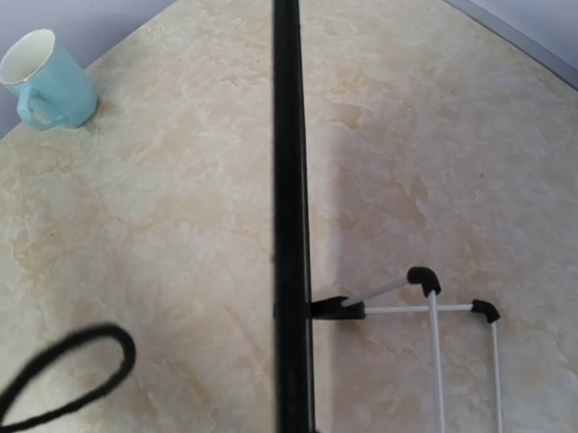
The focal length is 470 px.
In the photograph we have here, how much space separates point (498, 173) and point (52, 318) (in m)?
0.47

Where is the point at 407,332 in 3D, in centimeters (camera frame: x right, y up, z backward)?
(9.7, -9.5, -37.1)

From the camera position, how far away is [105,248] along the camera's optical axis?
47.4 centimetres

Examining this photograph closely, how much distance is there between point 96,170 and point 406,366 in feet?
1.31

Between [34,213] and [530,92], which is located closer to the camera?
[530,92]

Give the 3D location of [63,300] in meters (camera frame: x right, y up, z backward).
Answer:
(-0.239, -0.089, -0.461)

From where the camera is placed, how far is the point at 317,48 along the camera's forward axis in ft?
1.69

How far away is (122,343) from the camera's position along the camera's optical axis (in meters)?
0.43

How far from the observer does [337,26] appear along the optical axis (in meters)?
0.52

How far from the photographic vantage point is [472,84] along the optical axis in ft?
1.48

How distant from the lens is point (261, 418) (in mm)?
369

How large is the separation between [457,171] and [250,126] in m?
0.22

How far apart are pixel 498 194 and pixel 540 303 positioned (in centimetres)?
10.4

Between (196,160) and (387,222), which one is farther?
(196,160)

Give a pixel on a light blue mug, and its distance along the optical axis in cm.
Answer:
(48, 81), 47.5 cm

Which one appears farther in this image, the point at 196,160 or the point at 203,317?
the point at 196,160

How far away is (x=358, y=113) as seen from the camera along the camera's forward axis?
1.533ft

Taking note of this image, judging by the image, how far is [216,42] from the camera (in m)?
0.56
